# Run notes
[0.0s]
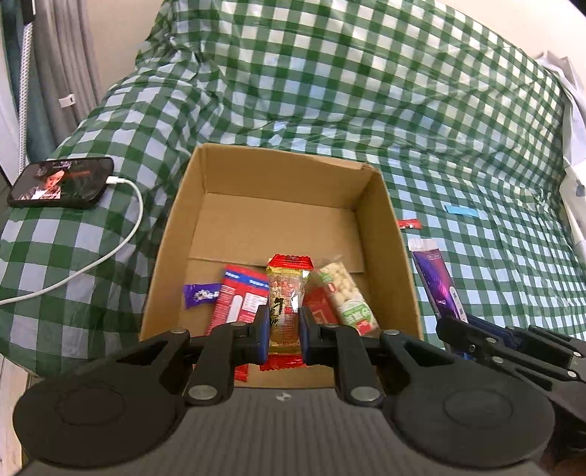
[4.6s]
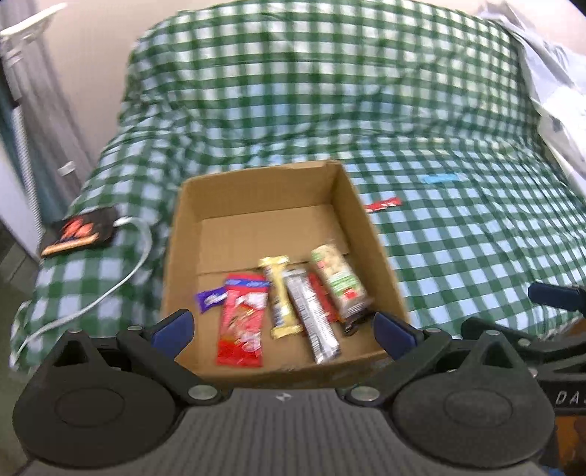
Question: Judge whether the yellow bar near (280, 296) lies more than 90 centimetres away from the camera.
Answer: no

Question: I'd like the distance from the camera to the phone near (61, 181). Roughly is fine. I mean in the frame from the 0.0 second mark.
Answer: about 24 centimetres

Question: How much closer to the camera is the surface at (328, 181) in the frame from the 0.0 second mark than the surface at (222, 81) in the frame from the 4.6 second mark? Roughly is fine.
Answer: 17 centimetres

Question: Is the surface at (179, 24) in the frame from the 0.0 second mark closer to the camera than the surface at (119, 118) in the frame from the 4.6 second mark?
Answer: yes

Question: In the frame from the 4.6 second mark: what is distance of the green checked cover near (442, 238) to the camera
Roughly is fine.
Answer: about 51 centimetres

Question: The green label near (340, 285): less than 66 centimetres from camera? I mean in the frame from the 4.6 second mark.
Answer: yes

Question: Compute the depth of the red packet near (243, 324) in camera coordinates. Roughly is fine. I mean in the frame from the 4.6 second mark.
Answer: about 37 centimetres

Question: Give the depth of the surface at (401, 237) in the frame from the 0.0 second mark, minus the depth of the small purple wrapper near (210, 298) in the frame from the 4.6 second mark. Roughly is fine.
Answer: -6 centimetres

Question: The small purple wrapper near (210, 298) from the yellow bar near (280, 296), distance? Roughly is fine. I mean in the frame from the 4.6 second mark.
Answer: about 11 centimetres

